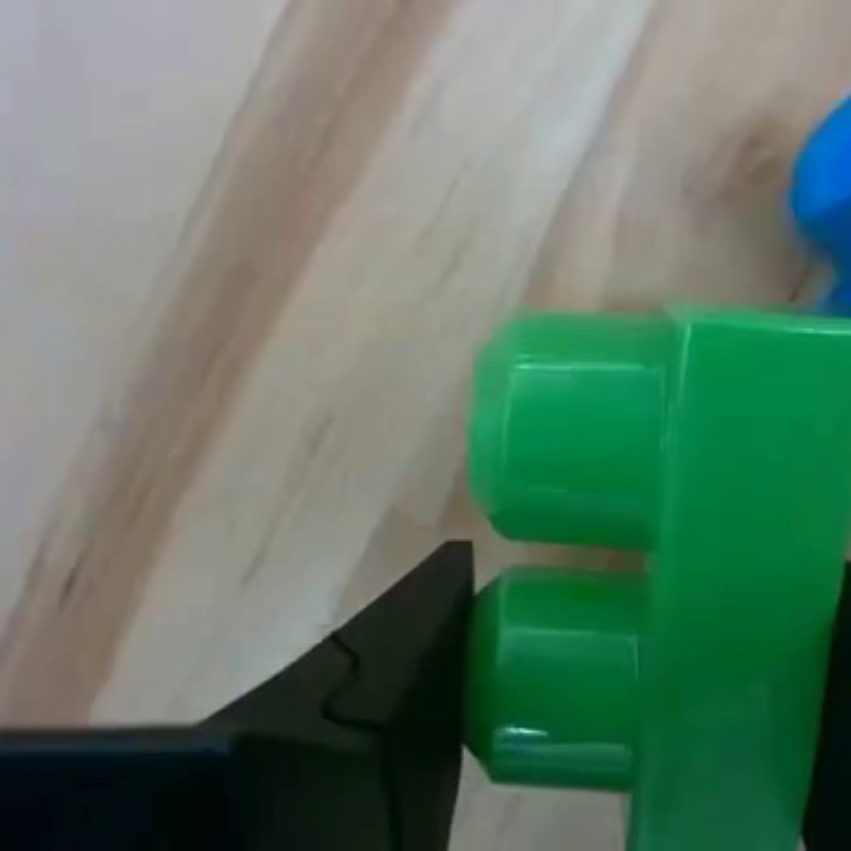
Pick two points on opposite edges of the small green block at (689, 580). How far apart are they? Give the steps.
Physical size ≈ 3.8 cm
Endpoints: (496, 579), (843, 582)
Apparent size = √((843 - 496)² + (582 - 579)²) = 347 px
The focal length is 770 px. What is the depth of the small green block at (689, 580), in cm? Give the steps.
Depth = focal length · physical size / apparent size = 770 · 3.8 / 347 = 8.4 cm
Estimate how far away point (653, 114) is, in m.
0.111
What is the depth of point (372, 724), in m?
0.062
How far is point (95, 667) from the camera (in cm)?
11.9
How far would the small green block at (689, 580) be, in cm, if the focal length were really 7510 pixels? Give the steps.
Depth = focal length · physical size / apparent size = 7510 · 3.8 / 347 = 82.2 cm
